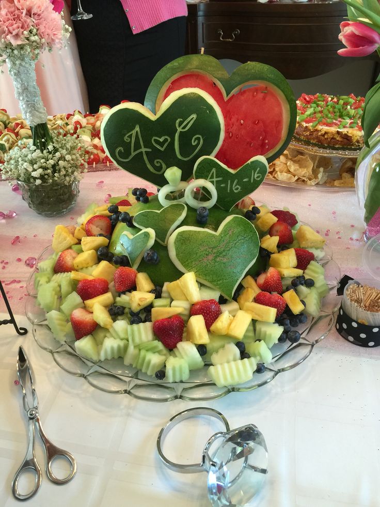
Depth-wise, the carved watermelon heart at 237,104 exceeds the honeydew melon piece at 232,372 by 0.136m.
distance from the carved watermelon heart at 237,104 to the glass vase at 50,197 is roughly 0.387m
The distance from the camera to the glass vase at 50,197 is 1.138m.
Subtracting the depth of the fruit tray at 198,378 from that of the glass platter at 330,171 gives 0.442m.
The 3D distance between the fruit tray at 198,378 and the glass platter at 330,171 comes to 0.601m.
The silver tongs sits 0.769m from the camera.
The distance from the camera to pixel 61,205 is 1.164m.
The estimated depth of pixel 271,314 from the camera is 0.844m.
